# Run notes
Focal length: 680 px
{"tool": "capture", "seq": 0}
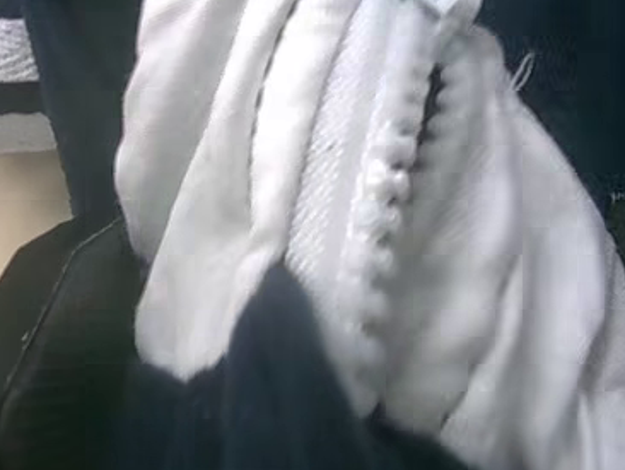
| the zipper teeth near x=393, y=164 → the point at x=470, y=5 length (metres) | 0.02 |
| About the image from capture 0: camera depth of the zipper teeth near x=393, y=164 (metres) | 0.07 |
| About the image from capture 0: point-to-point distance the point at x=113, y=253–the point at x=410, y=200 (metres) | 0.03 |
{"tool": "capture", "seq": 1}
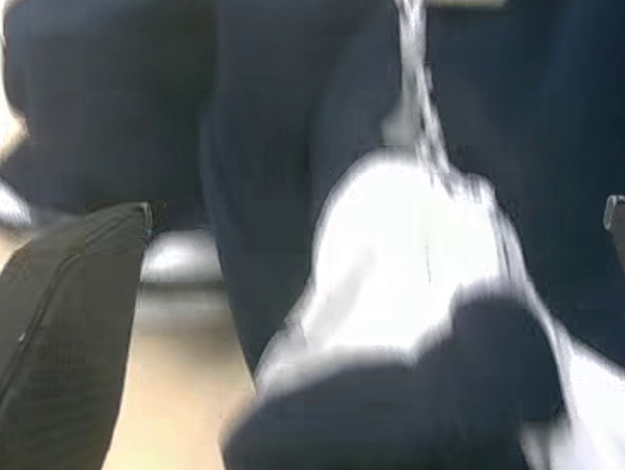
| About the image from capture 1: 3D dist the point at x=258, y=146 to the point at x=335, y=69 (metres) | 0.03 |
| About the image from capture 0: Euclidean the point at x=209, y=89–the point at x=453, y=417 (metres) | 0.04 |
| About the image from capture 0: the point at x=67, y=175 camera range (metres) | 0.10 |
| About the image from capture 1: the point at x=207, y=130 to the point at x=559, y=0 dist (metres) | 0.10 |
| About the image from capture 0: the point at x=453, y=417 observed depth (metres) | 0.07 |
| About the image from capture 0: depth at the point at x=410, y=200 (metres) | 0.07 |
